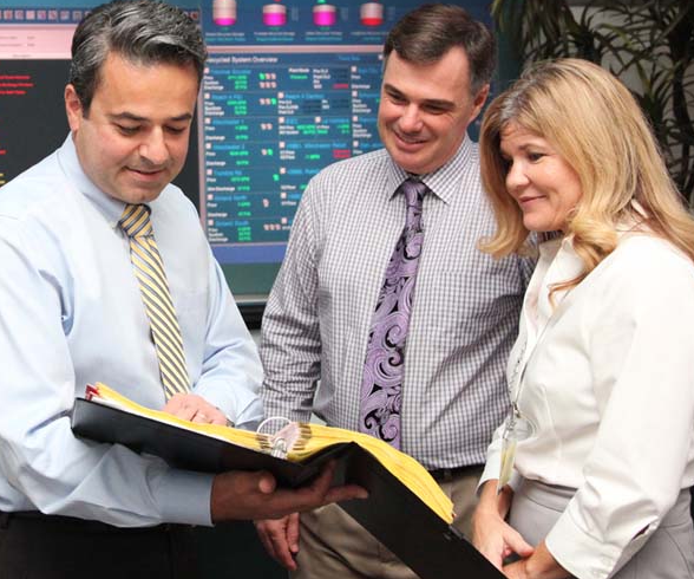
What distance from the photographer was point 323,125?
128 inches

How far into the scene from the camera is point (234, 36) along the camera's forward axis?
3169 mm

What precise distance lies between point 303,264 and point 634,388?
99 cm

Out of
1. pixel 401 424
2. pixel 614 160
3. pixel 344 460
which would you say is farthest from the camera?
pixel 401 424

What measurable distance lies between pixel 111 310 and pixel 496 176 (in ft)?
2.36

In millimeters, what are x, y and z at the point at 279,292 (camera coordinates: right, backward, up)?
(-151, -2439, -7)

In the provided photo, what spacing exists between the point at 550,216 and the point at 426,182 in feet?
1.83

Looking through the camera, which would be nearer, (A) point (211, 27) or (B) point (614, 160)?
(B) point (614, 160)

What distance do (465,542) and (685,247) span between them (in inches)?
23.1

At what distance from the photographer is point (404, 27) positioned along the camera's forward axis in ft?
7.33

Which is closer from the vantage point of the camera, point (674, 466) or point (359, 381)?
point (674, 466)

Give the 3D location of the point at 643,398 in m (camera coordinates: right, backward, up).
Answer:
(0.42, -1.54, -0.15)

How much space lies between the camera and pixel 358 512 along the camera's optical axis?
162cm

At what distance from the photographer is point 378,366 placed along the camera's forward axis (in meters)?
2.22

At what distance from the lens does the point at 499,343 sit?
88.1 inches

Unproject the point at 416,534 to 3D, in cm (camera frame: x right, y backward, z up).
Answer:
(9, -145, -32)

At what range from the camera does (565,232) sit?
1807 mm

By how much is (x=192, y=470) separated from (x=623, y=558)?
631mm

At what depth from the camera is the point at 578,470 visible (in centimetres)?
165

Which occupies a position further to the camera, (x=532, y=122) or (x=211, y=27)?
(x=211, y=27)

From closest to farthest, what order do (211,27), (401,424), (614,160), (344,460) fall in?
(344,460)
(614,160)
(401,424)
(211,27)

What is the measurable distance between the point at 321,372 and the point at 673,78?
58.8 inches

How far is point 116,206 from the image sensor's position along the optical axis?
1.73 meters
